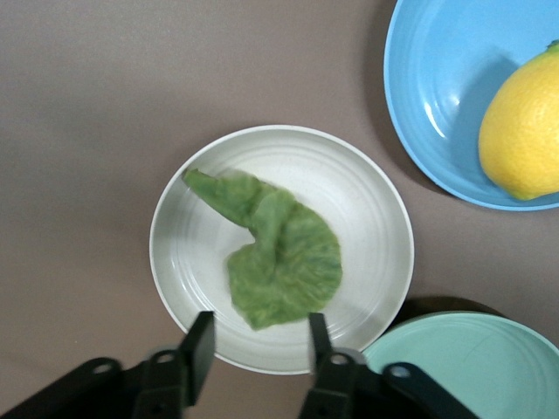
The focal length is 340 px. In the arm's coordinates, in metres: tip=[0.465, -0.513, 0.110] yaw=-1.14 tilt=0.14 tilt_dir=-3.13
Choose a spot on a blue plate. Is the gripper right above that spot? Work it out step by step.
Blue plate: at (452, 50)
Going straight down, the gripper lands at: (275, 268)
Offset right in the picture ≈ 0.122 m
Offset up in the picture ≈ 0.153 m
Picture right, in the arm's axes = (cos(yaw), sin(yaw)) = (cos(-1.14), sin(-1.14)) = (0.418, -0.909)
Picture up, in the arm's axes = (-sin(yaw), cos(yaw)) = (0.909, 0.418)
Move = offset right × picture right + offset up × picture up = 0.122 × (0.418, -0.909) + 0.153 × (0.909, 0.418) = (0.190, -0.047) m
Target = tip + move = (0.465, -0.513) + (0.190, -0.047) = (0.655, -0.560) m
Length of the move = √(0.190² + (-0.047)²) = 0.196 m
Lined up (within 0.02 m)? 0.196 ≥ 0.02, so no
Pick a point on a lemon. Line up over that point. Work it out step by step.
Lemon: at (519, 133)
Going straight down, the gripper lands at: (275, 268)
Offset right in the picture ≈ 0.146 m
Offset up in the picture ≈ 0.098 m
Picture right, in the arm's axes = (cos(yaw), sin(yaw)) = (cos(-1.14), sin(-1.14)) = (0.418, -0.909)
Picture up, in the arm's axes = (-sin(yaw), cos(yaw)) = (0.909, 0.418)
Move = offset right × picture right + offset up × picture up = 0.146 × (0.418, -0.909) + 0.098 × (0.909, 0.418) = (0.150, -0.092) m
Target = tip + move = (0.465, -0.513) + (0.150, -0.092) = (0.615, -0.605) m
Length of the move = √(0.150² + (-0.092)²) = 0.176 m
Lined up to begin with (within 0.02 m)? 0.176 ≥ 0.02, so no
